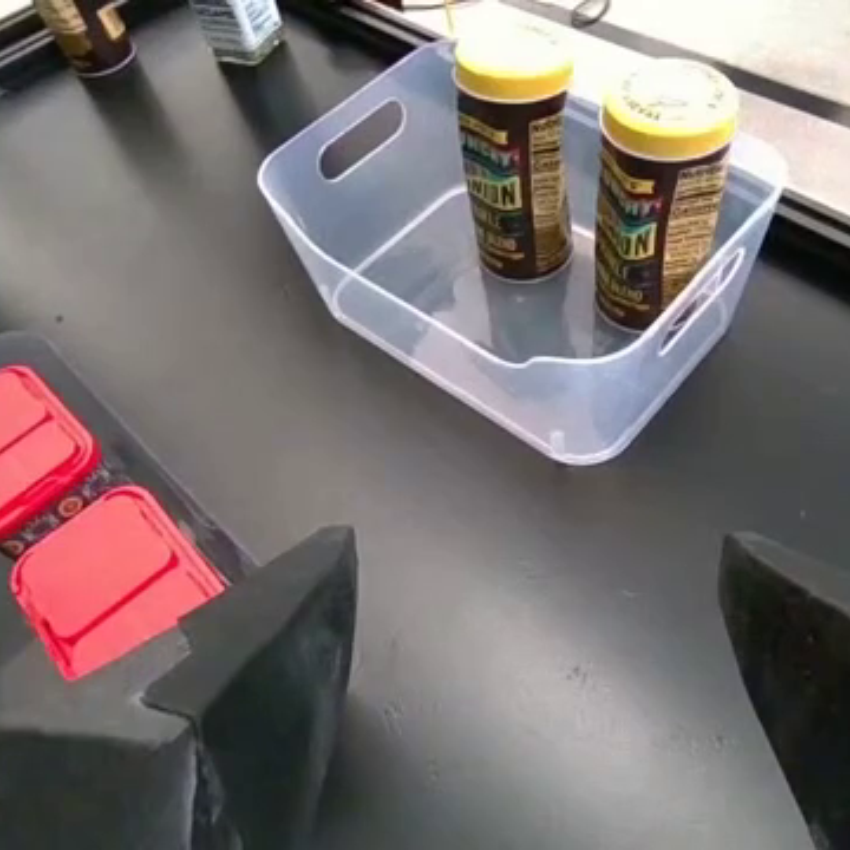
Which way is the white plastic tub at (567, 378) from the gripper, left or right? Reply in plain English. Answer: Going by the photo, right.
In the direction the gripper is pointing, how far off is the white plastic tub at (567, 378)? Reply in plain English. Answer: About 16.3 cm.
If the gripper were to line up with the red boxy tin at (107, 582), would it shift left or right? Reply in plain English. Answer: Pretty sure it's left.
